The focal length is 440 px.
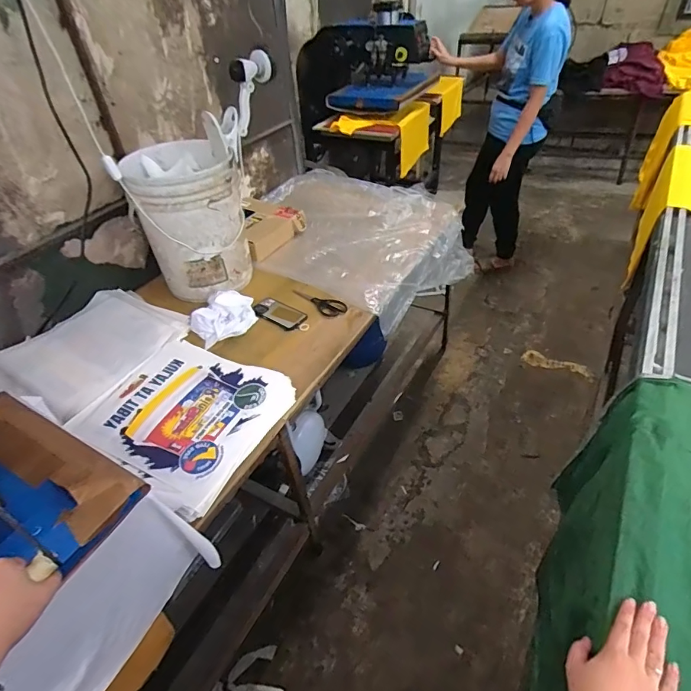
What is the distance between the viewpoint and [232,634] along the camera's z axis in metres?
1.104

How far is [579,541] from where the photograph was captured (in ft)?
2.501

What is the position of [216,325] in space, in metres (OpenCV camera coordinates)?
(-0.348, -0.054, 1.179)

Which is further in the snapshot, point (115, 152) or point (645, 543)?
point (115, 152)

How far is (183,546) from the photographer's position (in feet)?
2.473

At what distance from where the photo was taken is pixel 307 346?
44.71 inches

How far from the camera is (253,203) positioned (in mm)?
1737

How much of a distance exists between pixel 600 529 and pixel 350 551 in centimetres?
95.3

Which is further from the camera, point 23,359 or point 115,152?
point 115,152

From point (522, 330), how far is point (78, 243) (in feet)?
6.433

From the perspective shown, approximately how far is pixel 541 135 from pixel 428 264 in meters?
1.179

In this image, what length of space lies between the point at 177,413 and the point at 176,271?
1.616ft

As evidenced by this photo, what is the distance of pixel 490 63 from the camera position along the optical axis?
7.699 feet

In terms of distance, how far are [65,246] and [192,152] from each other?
0.449 meters

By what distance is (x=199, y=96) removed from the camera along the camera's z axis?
147.7 centimetres

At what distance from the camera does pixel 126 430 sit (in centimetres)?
91.4

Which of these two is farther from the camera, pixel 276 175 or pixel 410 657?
pixel 276 175

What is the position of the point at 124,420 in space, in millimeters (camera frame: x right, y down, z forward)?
(-472, 161, 931)

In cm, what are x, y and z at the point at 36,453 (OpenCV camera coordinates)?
(-45.5, 15.9, 64.1)

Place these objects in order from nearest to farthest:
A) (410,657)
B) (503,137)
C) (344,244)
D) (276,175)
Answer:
1. (410,657)
2. (344,244)
3. (276,175)
4. (503,137)

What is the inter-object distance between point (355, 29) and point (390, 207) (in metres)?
1.348

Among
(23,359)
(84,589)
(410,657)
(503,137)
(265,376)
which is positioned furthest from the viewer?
(503,137)

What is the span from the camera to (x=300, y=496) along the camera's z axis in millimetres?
1189
